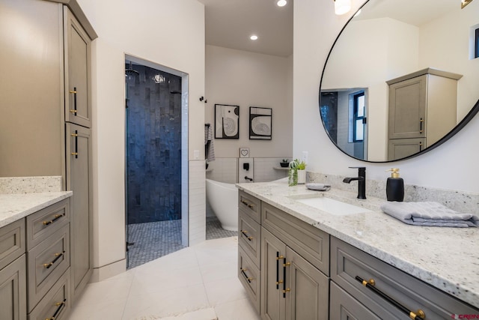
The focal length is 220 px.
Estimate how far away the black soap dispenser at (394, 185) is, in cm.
112.0
